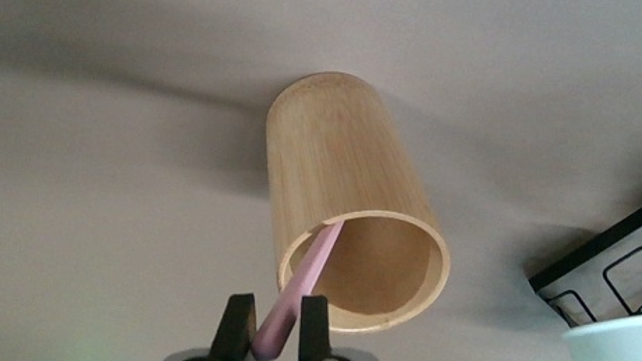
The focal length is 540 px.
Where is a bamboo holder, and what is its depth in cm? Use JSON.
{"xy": [347, 193], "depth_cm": 23.2}
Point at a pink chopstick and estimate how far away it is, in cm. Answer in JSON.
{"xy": [290, 305], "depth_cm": 16.1}
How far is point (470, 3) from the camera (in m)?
0.31
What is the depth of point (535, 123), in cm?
36.7
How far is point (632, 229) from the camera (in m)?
0.42
